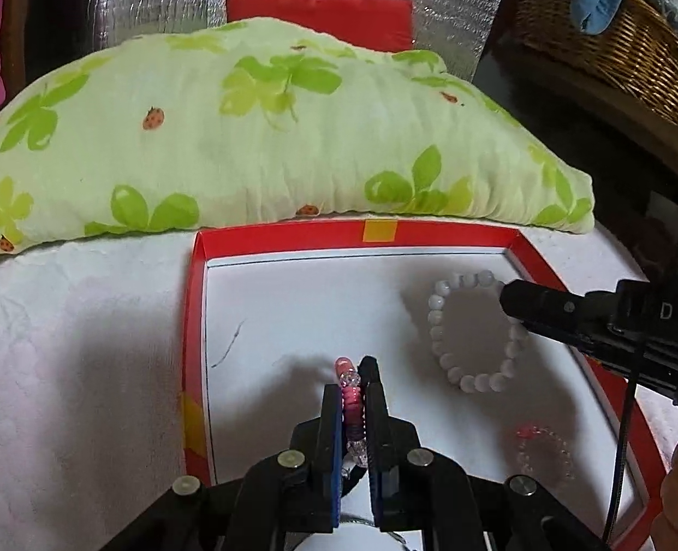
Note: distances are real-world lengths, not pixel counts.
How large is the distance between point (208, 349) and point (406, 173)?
0.672 ft

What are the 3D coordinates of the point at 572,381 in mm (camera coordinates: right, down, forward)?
(170, 73, 191)

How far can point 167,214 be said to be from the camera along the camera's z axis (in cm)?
22.3

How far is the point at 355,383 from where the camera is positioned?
12.2 centimetres

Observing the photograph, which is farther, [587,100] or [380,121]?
[587,100]

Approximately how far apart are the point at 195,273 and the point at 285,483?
0.15 meters

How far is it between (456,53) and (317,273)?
800 mm

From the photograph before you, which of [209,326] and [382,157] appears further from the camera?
[382,157]

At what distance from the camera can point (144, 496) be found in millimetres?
110

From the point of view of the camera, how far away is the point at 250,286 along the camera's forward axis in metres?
0.21

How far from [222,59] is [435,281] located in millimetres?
264

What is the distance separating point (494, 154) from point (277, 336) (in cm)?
26.5

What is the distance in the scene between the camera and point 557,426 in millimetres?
163

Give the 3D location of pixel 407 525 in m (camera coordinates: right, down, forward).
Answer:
(0.016, 0.057, 0.060)

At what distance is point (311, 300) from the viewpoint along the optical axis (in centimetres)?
20.5

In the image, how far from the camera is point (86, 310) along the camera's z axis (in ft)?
0.58

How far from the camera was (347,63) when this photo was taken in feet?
0.95

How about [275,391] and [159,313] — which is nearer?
[275,391]

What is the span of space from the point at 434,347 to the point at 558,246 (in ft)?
0.92

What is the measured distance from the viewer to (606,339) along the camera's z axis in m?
0.10

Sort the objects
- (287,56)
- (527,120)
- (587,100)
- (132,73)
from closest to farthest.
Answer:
(132,73) < (287,56) < (587,100) < (527,120)

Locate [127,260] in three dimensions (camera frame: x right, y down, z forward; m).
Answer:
(-0.159, -0.015, 0.216)

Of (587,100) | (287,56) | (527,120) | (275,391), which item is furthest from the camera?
(527,120)
